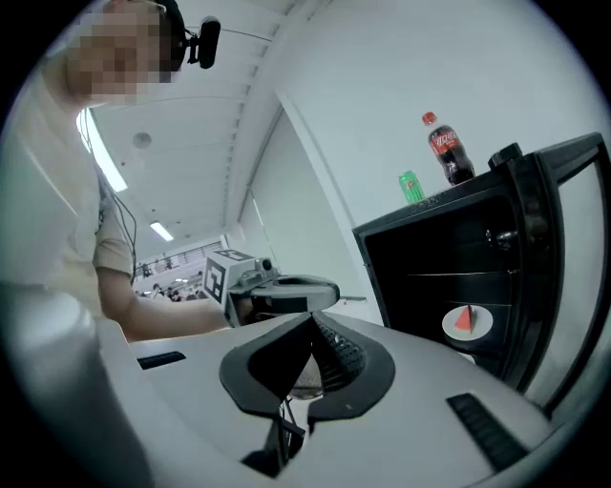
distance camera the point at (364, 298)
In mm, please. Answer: 1179 mm
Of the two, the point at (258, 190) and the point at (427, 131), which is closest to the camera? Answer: the point at (427, 131)
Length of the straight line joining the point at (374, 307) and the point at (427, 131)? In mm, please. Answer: 992 mm
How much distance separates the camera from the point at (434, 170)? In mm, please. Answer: 432 mm
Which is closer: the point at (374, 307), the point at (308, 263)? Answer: the point at (374, 307)
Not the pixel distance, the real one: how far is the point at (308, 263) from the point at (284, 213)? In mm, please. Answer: 689 mm
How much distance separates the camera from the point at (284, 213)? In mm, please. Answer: 1760 mm
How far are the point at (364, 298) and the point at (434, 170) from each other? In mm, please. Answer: 1078 mm
